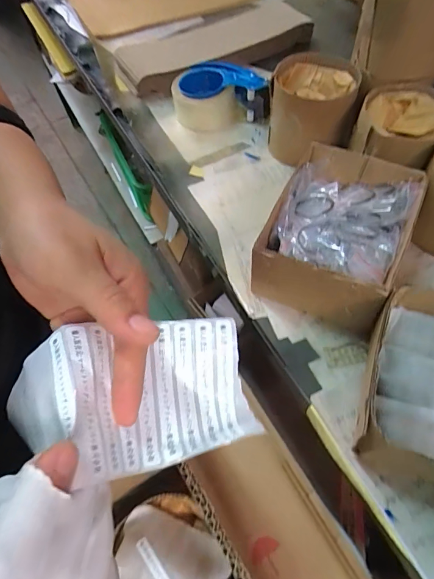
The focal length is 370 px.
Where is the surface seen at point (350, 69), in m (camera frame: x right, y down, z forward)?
(0.194, -0.320, 0.536)

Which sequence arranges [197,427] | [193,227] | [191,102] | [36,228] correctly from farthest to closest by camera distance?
[191,102] > [193,227] > [197,427] > [36,228]

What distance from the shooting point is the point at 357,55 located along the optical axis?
524 millimetres

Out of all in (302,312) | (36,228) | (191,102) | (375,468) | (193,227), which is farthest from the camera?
(191,102)

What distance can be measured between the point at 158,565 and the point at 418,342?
1.059 feet

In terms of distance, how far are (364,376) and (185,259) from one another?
580 mm

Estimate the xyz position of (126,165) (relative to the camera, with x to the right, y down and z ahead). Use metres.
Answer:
(-0.259, -0.355, 1.053)

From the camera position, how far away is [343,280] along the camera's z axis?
0.365 m

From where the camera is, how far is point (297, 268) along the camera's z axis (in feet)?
1.264

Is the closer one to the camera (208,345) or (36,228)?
(36,228)

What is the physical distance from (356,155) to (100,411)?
0.421 metres

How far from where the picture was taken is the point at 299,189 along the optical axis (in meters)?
0.457

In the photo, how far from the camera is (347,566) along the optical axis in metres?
0.452

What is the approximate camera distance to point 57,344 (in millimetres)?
204

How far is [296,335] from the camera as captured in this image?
431 millimetres

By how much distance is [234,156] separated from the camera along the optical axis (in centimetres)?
59.4

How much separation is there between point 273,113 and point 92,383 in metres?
0.488

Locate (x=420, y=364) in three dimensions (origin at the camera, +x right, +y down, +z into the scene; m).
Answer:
(0.198, 0.073, 0.359)

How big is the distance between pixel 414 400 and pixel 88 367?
0.298 m

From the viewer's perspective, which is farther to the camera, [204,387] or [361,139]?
[361,139]

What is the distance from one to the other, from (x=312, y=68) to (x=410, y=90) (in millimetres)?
145

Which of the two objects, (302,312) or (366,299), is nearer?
(366,299)

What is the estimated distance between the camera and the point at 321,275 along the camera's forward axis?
1.226 ft
